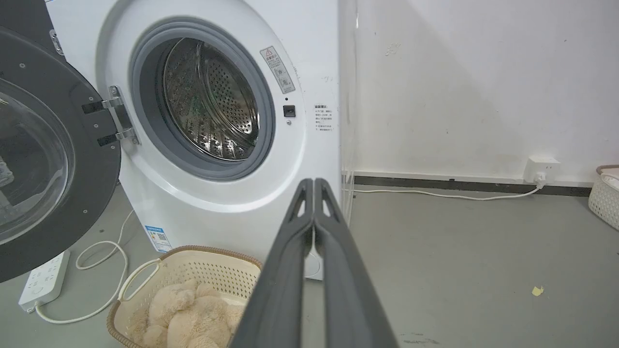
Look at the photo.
> Pixel 266,188 is how far from the camera? I need it in mm.
about 539 millimeters
> Let me check the distance from pixel 561,248 to pixel 430,218. I need it in mm.
about 369 millimeters
> What depth would a depth sensor at the camera report for pixel 430,218? I need it in mm.
about 851 millimeters
> How far do you reckon pixel 493,234 is from pixel 464,49? I need it in mm.
about 605 millimeters
> For pixel 408,315 and pixel 464,49, which is farther from the camera?
pixel 464,49
> Pixel 561,248 — depth? I need it in mm.
about 666 millimeters
> How far back from the lens is pixel 493,234? I need it in mm.
about 748 millimeters
